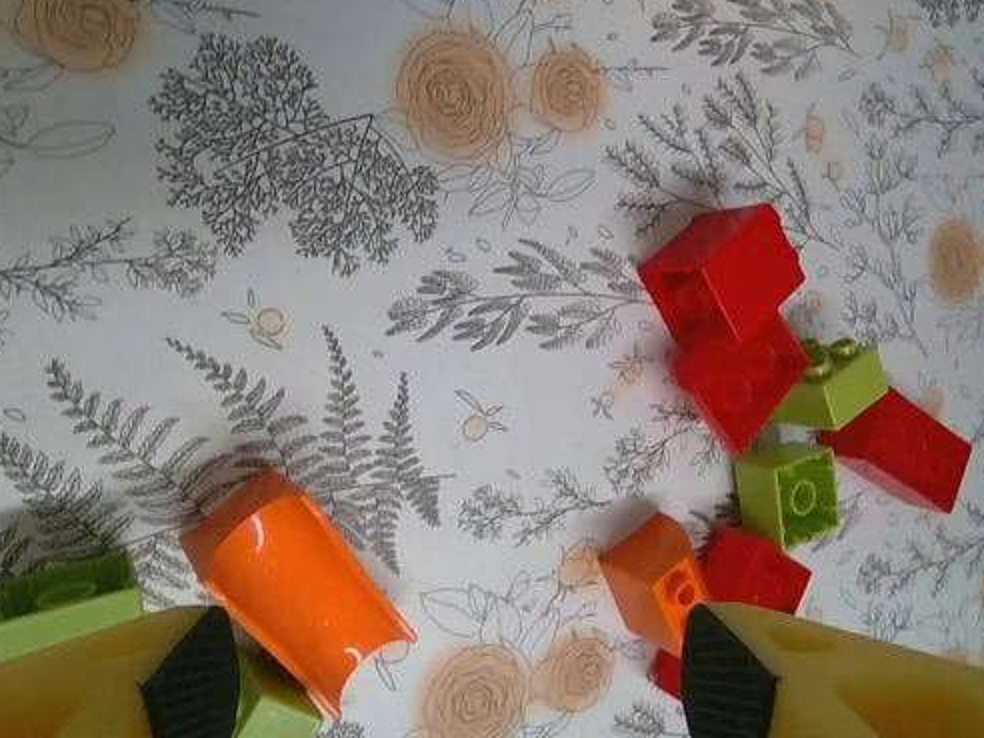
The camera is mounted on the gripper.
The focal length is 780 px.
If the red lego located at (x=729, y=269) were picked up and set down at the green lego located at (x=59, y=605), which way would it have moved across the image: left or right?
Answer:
left
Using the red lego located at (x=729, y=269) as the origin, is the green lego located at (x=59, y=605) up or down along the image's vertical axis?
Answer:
down
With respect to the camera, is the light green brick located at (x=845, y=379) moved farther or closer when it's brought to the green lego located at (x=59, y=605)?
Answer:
closer
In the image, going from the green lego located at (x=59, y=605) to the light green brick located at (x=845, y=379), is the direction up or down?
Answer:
up
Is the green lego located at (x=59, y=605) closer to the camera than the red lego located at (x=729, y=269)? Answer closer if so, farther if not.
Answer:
closer
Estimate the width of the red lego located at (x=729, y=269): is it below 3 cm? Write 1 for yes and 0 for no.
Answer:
0
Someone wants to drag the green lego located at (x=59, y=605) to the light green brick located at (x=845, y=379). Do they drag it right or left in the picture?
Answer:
right
